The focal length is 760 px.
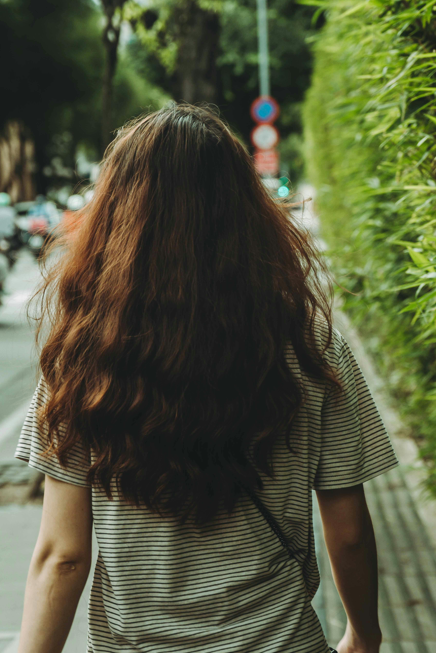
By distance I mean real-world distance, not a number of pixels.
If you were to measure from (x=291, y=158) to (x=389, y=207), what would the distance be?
146 feet

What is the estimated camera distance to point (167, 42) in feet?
24.8

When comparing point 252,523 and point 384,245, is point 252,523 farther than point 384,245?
No

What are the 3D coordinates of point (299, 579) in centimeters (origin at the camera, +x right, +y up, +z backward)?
(14, -44, -134)

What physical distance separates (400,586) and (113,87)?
426 cm

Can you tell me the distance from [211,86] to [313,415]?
6969 millimetres

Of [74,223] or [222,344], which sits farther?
[74,223]

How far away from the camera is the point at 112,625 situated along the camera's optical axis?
1.33m

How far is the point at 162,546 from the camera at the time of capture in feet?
4.26

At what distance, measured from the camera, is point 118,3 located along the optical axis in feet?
18.2

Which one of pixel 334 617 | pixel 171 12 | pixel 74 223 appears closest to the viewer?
pixel 74 223

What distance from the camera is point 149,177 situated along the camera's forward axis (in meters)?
1.30

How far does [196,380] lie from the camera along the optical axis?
1264 mm

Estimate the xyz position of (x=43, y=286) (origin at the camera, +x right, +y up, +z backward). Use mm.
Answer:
(-355, 81, -1540)

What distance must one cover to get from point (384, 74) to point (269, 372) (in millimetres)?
1704

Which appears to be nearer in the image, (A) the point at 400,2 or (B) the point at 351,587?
(B) the point at 351,587

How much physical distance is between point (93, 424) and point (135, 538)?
0.69 feet

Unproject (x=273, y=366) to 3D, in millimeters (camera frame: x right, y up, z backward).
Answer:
(95, -68, -1303)

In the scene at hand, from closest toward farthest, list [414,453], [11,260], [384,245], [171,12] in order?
[384,245] < [414,453] < [171,12] < [11,260]

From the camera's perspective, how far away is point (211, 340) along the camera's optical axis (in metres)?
1.28

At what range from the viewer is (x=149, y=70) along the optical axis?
27.4 meters

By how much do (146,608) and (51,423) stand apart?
13.9 inches

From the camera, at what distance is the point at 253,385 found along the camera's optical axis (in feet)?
4.24
